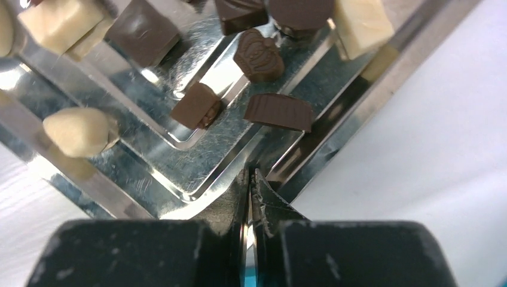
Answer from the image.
Q1. Which thirds line would the metal tray located at (171, 165) have to cross the centre of the frame to reach: left or right?
A1. Right

Q2. In the picture, is moving to the metal tray located at (171, 165) from the centre a move towards or away from the left edge?
A2. Towards

